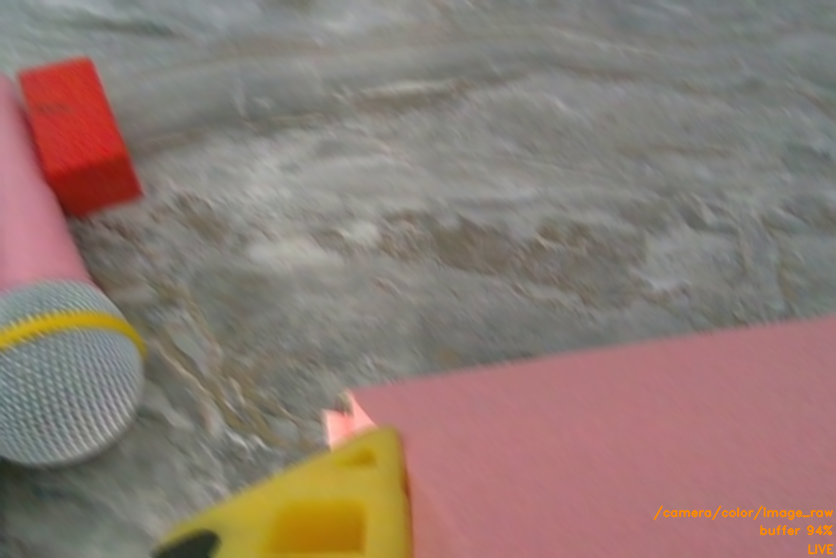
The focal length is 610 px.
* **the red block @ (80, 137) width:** 3.2 cm
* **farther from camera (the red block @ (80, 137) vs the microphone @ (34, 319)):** The red block
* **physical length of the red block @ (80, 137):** 6.6 cm
